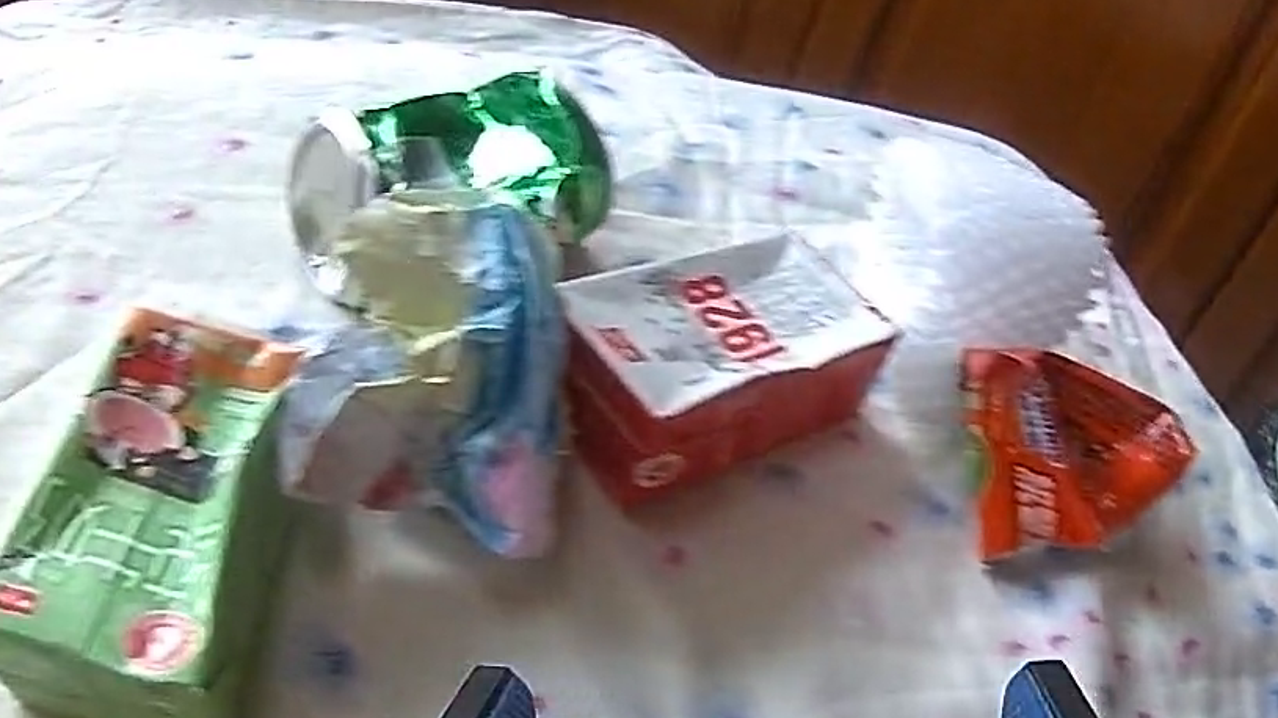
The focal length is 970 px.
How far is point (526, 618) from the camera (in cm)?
18.6
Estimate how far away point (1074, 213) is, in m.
0.24
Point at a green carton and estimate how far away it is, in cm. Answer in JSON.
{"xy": [126, 535], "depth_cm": 14.1}
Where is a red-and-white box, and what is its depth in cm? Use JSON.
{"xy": [729, 378], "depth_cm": 21.1}
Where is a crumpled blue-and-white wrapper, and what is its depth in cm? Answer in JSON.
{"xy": [479, 378], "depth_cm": 16.6}
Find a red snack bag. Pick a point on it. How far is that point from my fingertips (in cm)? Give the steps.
Where the fingertips would meet: pixel (757, 688), depth ≈ 13.1 cm
Red snack bag: pixel (1059, 449), depth ≈ 22.6 cm
Ahead = object depth - fingertip depth = 22.6 - 13.1 = 9.5 cm
Right of the fingertips ≈ 7.2 cm
Down from the fingertips ≈ -3.2 cm
Straight-line distance = √(ahead² + right² + down²) = √(9.5² + 7.2² + (-3.2)²) = 12.3 cm
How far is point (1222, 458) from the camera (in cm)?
29.1
